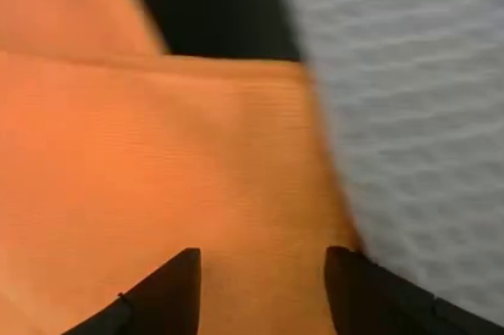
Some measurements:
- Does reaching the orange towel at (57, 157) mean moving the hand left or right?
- Left for the orange towel at (57, 157).
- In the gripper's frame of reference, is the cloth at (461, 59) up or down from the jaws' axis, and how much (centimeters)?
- Move the gripper 5.3 centimetres up.
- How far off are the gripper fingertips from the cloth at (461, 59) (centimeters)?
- Around 7.4 centimetres, I'd say.
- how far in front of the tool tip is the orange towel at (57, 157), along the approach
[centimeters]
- It's 5.9 centimetres.
